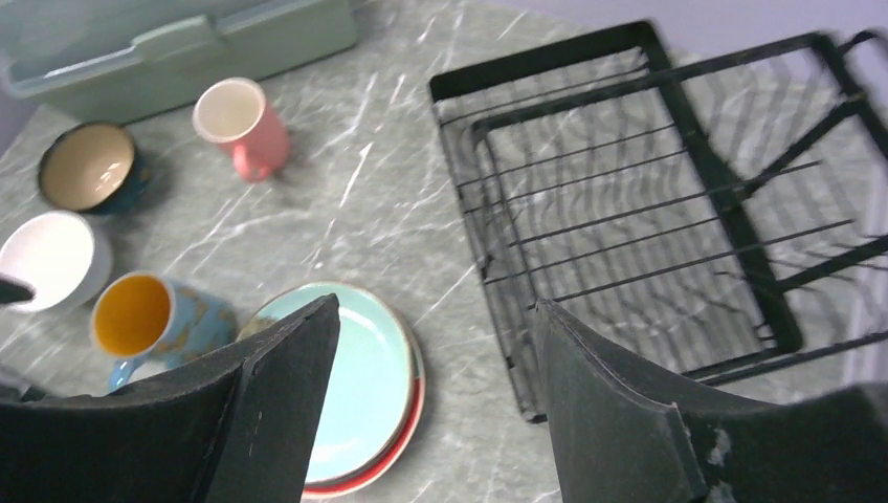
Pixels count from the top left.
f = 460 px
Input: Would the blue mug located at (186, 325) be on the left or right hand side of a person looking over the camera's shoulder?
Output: Left
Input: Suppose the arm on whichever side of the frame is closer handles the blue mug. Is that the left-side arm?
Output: Yes
